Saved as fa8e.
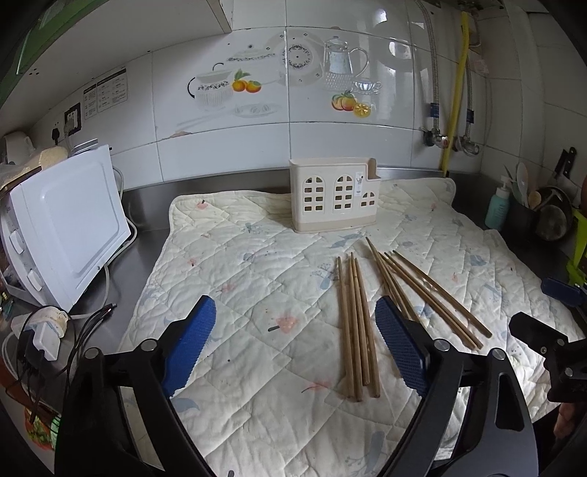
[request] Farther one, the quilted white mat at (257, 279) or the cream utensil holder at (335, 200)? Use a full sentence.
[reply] Measured from the camera, the farther of the quilted white mat at (257, 279) and the cream utensil holder at (335, 200) is the cream utensil holder.
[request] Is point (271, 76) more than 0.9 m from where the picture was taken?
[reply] no
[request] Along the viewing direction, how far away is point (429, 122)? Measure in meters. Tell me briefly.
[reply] From the lens, point (429, 122) is about 0.488 m away.
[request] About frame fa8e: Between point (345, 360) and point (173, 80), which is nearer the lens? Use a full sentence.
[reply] Of point (345, 360) and point (173, 80), the one nearer the lens is point (345, 360).
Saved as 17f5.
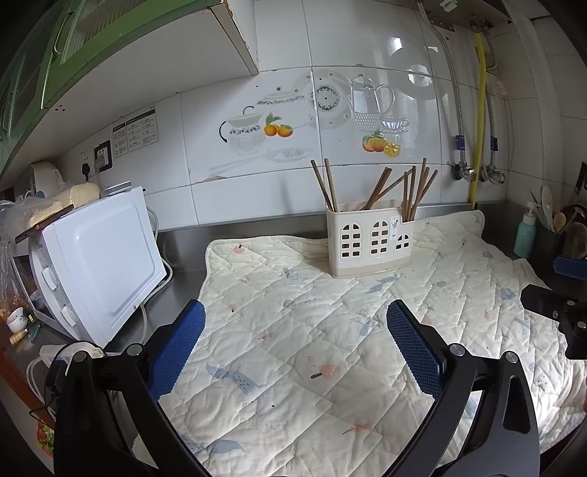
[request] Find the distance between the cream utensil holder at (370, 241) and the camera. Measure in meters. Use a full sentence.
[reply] The range from the camera to the cream utensil holder at (370, 241) is 0.438 m.
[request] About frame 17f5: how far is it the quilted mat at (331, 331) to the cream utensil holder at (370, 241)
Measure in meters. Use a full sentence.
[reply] A straight line from the quilted mat at (331, 331) to the cream utensil holder at (370, 241) would be 0.201 m long.
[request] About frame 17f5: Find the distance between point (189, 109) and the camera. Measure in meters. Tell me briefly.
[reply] Point (189, 109) has a depth from the camera of 0.446 m.
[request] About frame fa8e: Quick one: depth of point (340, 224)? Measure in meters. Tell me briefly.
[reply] Along the camera's viewing axis, point (340, 224) is 0.473 m out.
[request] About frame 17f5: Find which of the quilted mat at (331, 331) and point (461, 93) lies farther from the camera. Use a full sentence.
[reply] Ranking the quilted mat at (331, 331) and point (461, 93) by depth, the farther comes out as point (461, 93).
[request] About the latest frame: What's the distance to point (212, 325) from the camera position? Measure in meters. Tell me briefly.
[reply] From the lens, point (212, 325) is about 0.353 m away.
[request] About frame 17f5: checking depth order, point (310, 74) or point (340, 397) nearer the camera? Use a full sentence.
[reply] Measured from the camera, the closer of point (310, 74) and point (340, 397) is point (340, 397).
